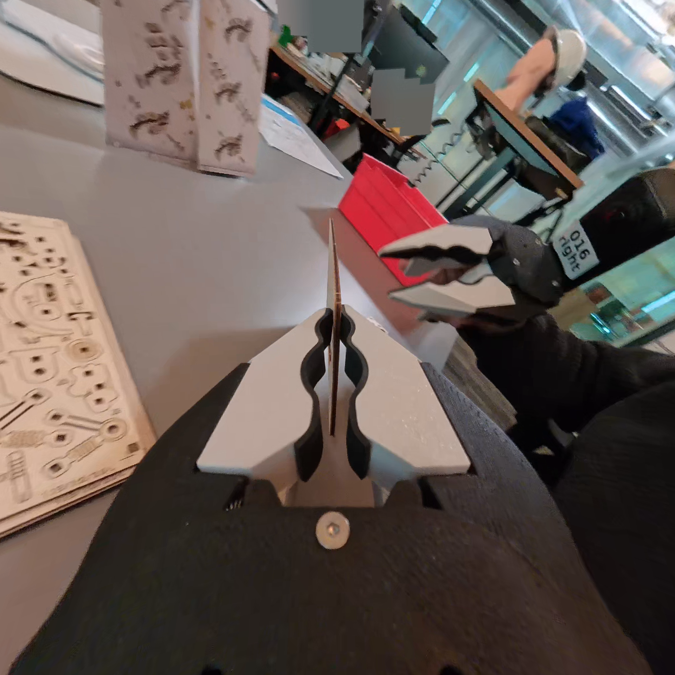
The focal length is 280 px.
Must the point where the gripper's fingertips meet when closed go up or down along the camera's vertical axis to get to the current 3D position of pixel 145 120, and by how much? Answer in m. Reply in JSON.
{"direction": "up", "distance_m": 0.195}

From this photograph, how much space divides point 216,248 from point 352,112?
10.813ft

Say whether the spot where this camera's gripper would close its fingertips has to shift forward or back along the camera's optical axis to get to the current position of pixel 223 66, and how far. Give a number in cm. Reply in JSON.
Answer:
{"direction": "forward", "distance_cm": 14.9}

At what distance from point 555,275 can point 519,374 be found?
179mm

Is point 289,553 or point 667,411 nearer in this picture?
point 289,553

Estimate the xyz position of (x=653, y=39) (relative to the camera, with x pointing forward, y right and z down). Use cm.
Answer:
(283.6, 316.4, -298.4)

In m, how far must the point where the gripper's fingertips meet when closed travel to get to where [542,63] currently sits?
2.04

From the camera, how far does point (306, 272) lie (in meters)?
0.35

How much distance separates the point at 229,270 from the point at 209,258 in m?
0.02

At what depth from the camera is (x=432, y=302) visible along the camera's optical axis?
0.20 m

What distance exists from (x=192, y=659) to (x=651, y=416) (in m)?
0.41

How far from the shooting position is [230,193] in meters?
0.35

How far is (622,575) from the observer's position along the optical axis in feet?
0.71

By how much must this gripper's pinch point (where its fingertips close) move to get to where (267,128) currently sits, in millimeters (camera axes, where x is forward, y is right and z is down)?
(427, -144, -414)

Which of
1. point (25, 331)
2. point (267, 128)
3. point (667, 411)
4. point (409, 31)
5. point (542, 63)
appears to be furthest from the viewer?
point (409, 31)

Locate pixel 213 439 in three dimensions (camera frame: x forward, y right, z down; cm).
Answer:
(7.0, -3.1, 2.5)

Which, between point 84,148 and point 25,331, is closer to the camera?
point 25,331

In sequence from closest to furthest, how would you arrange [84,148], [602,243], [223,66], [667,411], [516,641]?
[516,641], [602,243], [84,148], [667,411], [223,66]

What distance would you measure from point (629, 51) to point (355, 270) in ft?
17.31

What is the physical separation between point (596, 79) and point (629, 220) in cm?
571.8

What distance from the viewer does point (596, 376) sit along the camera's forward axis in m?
0.36

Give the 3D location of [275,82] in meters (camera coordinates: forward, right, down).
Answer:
(2.276, -0.499, -2.050)

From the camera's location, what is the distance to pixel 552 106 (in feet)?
13.33

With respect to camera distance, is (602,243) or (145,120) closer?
(602,243)

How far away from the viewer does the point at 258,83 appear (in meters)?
0.34

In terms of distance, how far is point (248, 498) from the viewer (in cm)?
5.9

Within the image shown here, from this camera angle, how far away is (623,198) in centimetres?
18.6
